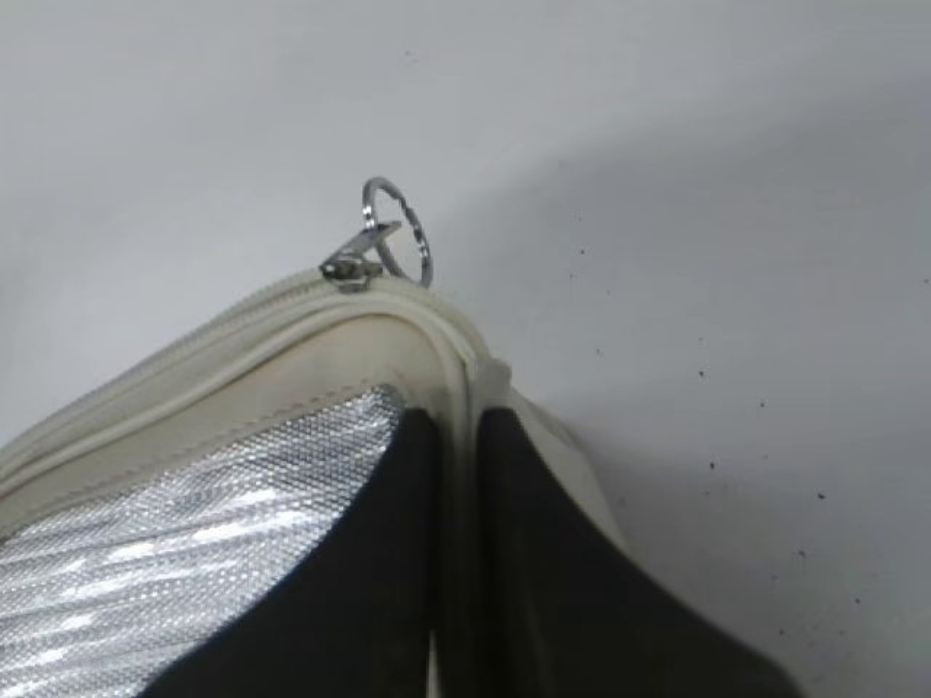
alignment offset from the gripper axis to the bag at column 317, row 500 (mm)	left: 23 and down: 0
